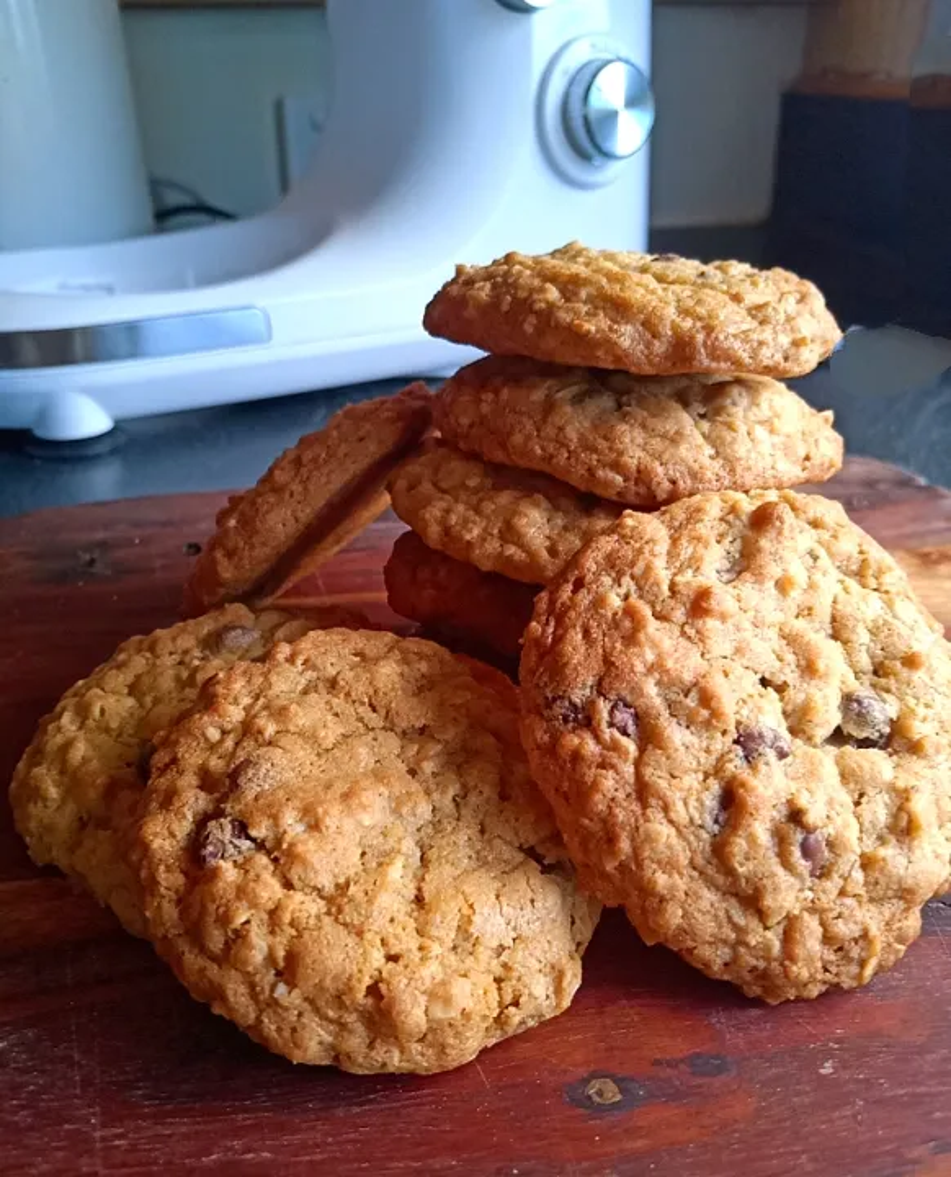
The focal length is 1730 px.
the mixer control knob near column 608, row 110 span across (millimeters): 46
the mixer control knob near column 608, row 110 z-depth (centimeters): 78
